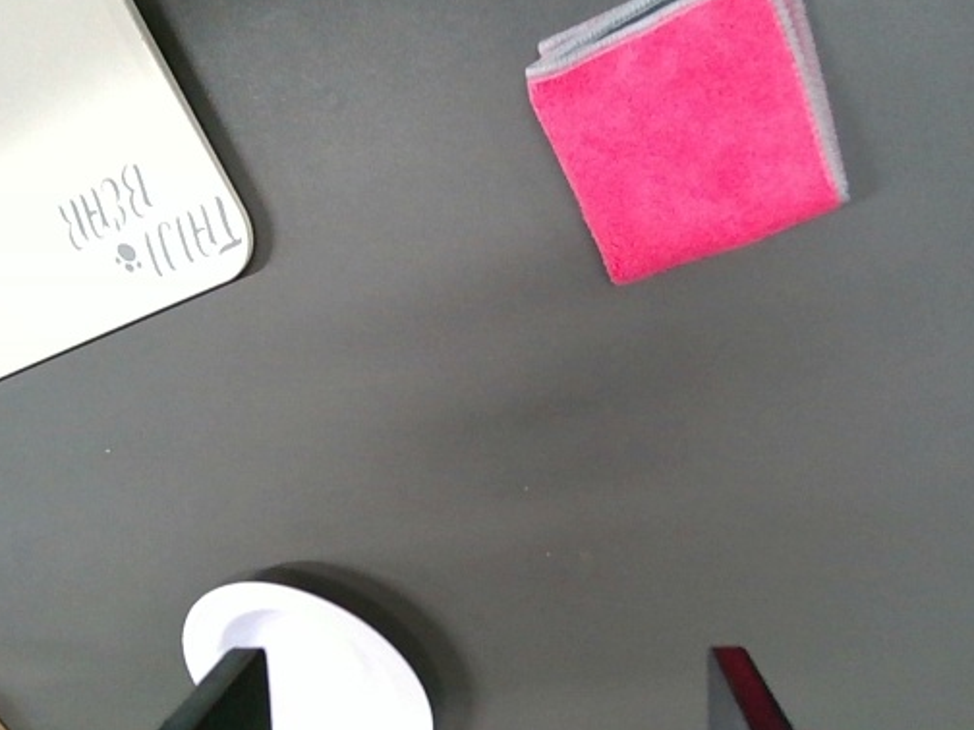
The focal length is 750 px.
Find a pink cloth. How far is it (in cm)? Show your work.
Location: (687, 126)
Endpoints: (563, 167), (816, 66)
Apparent size = sqrt((816 - 563)**2 + (167 - 66)**2) = 272 px
Actual size ~ 12.1 cm
Distance = focal length * actual size / apparent size = 750 * 12.1 / 272 = 33.4 cm
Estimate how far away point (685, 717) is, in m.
0.538
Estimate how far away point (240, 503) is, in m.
0.568
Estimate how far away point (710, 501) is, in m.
0.451
